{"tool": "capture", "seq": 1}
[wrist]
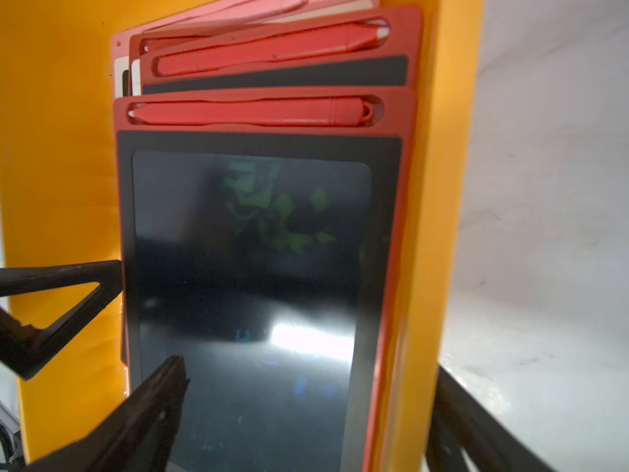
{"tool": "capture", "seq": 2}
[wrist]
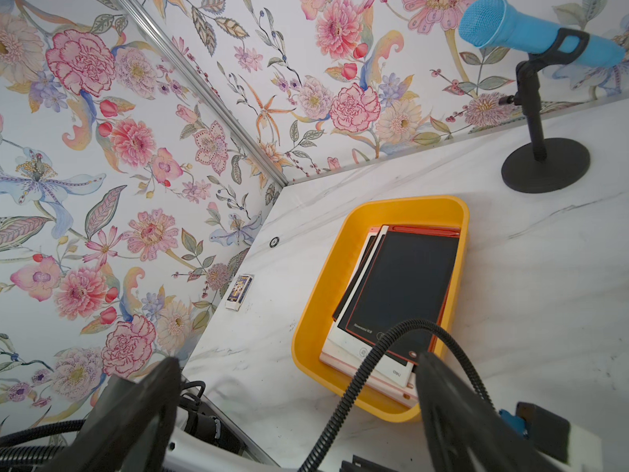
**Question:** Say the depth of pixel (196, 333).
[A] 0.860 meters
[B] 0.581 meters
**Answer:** A

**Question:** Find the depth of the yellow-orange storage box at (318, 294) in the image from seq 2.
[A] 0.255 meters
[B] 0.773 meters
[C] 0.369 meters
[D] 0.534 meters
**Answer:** D

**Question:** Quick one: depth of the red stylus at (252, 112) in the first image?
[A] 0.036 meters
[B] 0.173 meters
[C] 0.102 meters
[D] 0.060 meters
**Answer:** C

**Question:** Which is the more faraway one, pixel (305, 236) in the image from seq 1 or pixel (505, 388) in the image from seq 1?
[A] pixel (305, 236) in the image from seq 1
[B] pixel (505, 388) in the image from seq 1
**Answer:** B

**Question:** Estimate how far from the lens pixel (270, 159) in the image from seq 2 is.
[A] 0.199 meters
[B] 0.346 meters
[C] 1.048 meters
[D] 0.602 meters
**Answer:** C

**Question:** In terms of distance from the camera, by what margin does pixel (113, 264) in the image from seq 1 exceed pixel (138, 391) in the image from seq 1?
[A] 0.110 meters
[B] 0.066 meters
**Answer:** B

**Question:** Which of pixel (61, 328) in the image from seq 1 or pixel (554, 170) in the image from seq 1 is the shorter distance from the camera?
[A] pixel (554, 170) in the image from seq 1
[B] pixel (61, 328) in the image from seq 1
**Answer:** A

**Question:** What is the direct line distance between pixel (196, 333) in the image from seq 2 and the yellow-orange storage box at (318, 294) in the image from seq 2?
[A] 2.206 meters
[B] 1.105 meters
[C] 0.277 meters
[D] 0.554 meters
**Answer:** D

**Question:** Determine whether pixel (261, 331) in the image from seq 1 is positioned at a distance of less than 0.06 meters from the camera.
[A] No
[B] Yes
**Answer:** A

